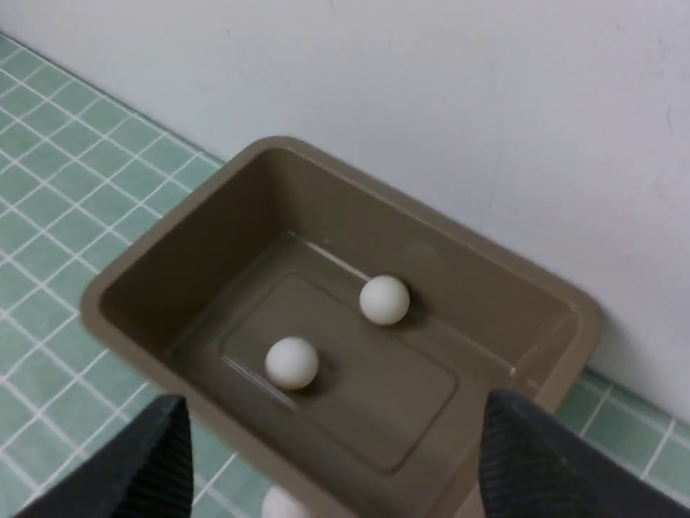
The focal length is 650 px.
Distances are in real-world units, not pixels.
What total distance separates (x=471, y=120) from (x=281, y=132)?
0.654ft

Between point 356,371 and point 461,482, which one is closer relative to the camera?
point 461,482

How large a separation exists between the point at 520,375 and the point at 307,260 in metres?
0.201

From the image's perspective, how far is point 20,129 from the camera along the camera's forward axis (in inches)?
27.00

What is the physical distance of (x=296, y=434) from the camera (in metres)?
0.485

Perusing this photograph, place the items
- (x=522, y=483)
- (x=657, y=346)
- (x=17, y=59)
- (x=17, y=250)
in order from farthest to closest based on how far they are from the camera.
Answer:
(x=17, y=59) > (x=17, y=250) > (x=657, y=346) > (x=522, y=483)

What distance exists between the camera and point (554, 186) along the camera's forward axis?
402 millimetres

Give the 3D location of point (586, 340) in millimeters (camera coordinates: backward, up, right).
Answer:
(-428, -53, 155)

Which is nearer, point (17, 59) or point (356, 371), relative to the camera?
point (356, 371)

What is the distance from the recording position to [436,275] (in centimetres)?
50.8

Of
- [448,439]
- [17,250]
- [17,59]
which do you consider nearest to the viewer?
[448,439]

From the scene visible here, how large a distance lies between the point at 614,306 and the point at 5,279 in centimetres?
50.1

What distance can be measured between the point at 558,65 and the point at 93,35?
1.602 ft

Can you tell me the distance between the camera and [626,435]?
1.589 ft

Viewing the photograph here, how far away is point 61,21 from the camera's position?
668 millimetres

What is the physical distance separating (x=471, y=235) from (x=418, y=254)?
0.156 feet

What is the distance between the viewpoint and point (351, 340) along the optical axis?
0.529 m

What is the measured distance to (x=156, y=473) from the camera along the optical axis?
95 mm

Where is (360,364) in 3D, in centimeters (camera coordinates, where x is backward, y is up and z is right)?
(-51.7, -8.4, 1.2)

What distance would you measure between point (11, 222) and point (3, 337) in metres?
0.127

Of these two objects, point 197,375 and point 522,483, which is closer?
point 522,483

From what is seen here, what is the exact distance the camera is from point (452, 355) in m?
0.521

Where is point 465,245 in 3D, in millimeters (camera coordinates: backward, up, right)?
(-467, 9, 85)
